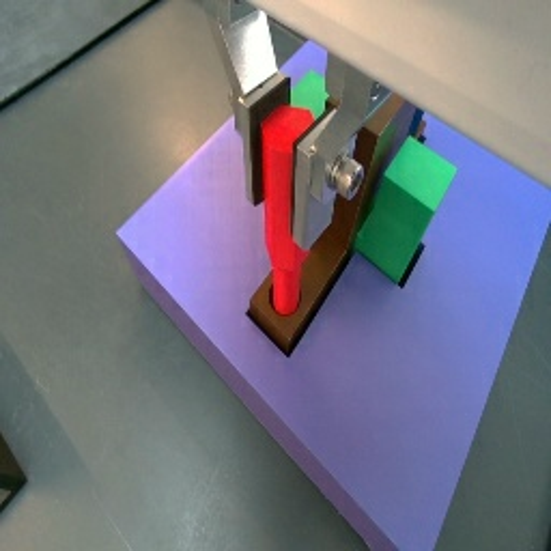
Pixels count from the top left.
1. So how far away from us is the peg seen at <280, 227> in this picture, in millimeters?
160 mm
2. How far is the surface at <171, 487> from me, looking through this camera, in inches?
8.5 in
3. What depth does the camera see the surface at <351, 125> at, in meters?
0.111 m
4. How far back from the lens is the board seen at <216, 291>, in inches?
8.3 in
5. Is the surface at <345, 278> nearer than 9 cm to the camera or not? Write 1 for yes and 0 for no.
0
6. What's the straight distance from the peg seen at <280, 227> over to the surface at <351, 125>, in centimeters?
5.7 cm
